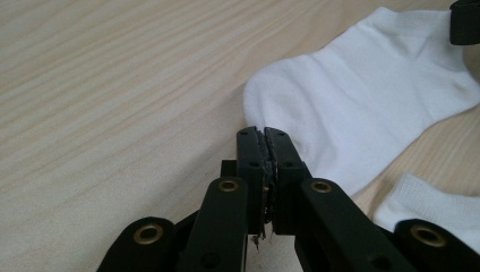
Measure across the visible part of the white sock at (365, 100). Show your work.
Physical size ≈ 8.7 cm
Endpoints: (334, 40), (394, 157)
Apparent size = √((394 - 334)² + (157 - 40)²) = 131 px
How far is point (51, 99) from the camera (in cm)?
12.4
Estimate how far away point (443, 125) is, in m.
0.156
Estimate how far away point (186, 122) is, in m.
0.129
